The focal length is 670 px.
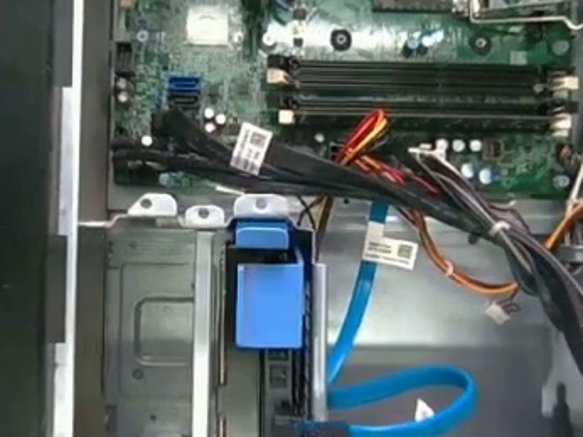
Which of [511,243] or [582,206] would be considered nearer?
[511,243]

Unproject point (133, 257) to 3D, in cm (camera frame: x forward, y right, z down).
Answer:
(36.1, -8.6, 2.1)

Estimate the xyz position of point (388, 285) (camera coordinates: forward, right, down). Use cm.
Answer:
(37.2, 5.3, 3.7)

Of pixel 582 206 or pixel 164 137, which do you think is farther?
pixel 582 206

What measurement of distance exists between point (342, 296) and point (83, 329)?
138 millimetres

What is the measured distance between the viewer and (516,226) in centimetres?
29.7

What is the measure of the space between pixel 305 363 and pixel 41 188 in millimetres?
100

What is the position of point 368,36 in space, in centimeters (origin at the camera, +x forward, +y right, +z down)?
(35.8, 4.1, -9.7)

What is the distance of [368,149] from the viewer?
0.972ft

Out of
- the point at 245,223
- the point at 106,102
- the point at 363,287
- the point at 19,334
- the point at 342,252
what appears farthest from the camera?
the point at 342,252

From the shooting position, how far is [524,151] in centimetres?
36.1

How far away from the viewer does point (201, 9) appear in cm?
35.1

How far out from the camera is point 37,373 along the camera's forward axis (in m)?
0.191

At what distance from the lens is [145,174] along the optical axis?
0.345m

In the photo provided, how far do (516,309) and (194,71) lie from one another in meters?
0.215

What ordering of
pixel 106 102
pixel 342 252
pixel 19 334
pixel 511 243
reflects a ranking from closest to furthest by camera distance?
pixel 19 334
pixel 511 243
pixel 106 102
pixel 342 252

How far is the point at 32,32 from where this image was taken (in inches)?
7.50

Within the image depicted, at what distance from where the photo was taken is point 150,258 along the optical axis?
361 millimetres

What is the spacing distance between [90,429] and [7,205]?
0.517 feet

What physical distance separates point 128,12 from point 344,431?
0.264 metres

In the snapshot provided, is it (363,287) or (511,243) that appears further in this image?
(363,287)

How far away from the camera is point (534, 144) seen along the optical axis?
362 millimetres

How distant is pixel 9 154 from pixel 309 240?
0.098 meters
